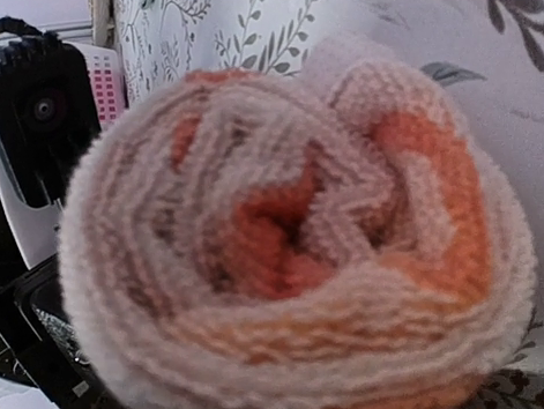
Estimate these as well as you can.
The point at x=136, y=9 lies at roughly 0.323 meters from the camera.
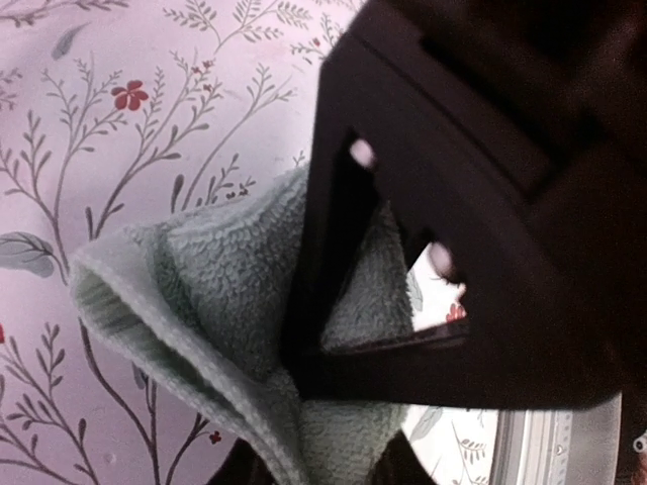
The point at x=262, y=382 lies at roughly 0.078 meters from the camera.
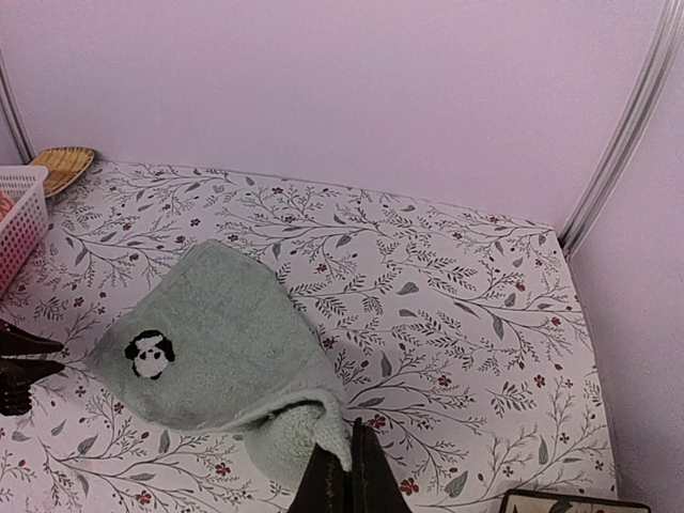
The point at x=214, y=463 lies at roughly 0.298 meters from the camera.
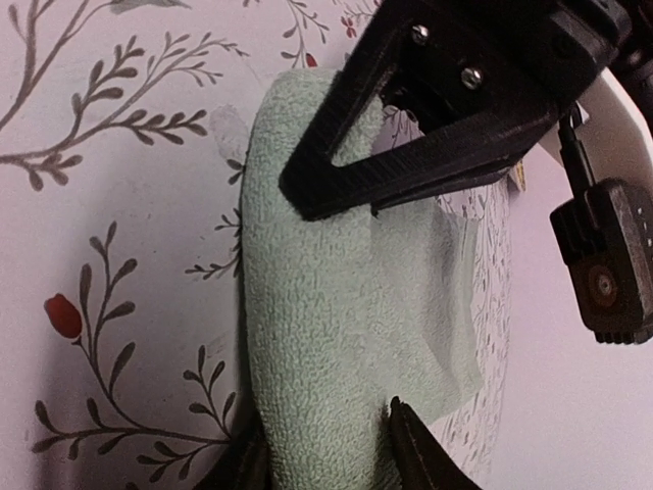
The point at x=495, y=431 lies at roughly 0.453 meters from the camera.
